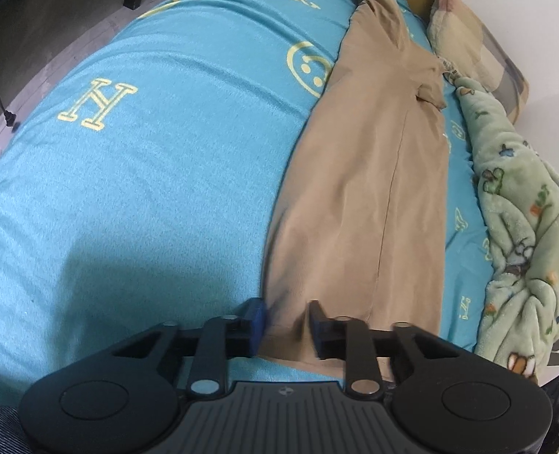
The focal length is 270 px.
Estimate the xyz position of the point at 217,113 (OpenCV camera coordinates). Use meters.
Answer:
(-0.045, -0.082, 0.182)

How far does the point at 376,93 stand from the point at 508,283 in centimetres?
55.6

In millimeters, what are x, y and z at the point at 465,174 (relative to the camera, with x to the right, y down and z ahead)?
(440, -130, 531)

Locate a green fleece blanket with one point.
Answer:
(522, 224)

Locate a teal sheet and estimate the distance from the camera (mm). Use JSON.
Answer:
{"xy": [156, 176], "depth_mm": 152}

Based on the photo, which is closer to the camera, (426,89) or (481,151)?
(426,89)

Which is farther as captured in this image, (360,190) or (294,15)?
(294,15)

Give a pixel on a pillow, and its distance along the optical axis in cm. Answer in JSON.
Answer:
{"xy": [475, 48], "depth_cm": 63.2}

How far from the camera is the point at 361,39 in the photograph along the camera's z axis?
1.047 ft

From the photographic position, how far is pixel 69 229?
12.1 cm

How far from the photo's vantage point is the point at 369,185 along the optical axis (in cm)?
22.5

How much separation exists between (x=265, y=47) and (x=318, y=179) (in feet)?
0.497

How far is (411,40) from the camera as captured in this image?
39.9 centimetres

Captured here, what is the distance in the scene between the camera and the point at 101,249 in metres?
0.129

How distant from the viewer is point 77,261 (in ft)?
0.394

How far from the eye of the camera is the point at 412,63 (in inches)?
14.48

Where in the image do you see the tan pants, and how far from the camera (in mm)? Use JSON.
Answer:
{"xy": [365, 191], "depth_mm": 220}

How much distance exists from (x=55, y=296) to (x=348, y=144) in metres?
0.246

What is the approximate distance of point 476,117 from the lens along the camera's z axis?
577 millimetres

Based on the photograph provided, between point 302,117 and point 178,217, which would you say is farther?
point 302,117

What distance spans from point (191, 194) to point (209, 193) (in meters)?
0.011
